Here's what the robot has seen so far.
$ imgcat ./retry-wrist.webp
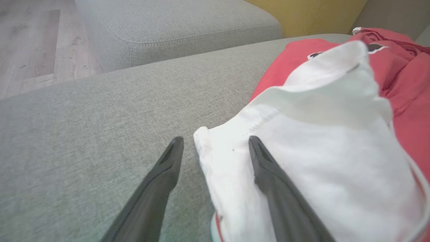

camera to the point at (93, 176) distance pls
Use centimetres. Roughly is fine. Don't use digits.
Ten centimetres.

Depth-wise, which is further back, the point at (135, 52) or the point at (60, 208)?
The point at (135, 52).

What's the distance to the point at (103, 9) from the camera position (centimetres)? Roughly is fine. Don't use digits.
Forty-three centimetres.

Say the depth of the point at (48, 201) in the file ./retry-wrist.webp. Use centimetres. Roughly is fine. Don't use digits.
Nine centimetres.

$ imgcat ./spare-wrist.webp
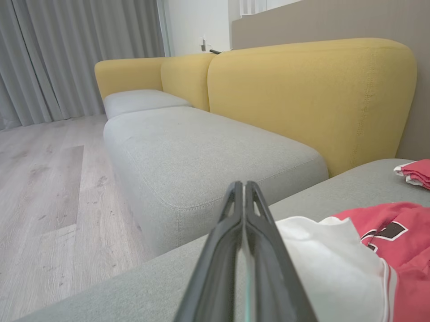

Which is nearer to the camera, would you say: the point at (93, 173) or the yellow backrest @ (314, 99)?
The yellow backrest @ (314, 99).

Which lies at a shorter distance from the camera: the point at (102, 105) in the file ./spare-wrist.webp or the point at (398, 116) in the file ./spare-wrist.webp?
The point at (398, 116) in the file ./spare-wrist.webp.

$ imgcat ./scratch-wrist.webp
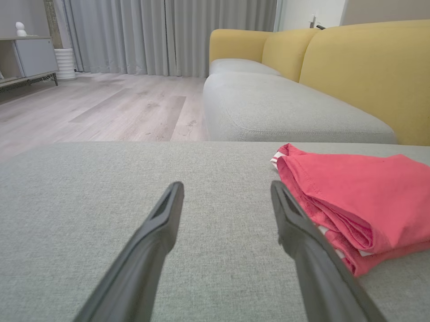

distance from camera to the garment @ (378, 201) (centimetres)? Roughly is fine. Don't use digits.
Nineteen centimetres.

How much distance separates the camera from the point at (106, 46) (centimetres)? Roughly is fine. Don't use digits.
Three hundred twenty-seven centimetres.

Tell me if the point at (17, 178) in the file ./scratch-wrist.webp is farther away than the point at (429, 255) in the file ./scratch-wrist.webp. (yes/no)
Yes.

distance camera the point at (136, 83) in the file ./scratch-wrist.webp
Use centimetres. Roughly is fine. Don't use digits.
Two hundred eighty centimetres.

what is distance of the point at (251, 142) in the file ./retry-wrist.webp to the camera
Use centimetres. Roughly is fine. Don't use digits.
Ten centimetres.

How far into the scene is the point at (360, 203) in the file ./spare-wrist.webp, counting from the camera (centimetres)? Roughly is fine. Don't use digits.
Thirty-six centimetres.

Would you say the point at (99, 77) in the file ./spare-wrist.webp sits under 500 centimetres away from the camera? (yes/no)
Yes.

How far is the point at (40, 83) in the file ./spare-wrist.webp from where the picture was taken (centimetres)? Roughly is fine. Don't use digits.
Two hundred eighty-one centimetres.

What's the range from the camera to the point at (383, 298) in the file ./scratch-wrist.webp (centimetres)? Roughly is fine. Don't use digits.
Fifteen centimetres.

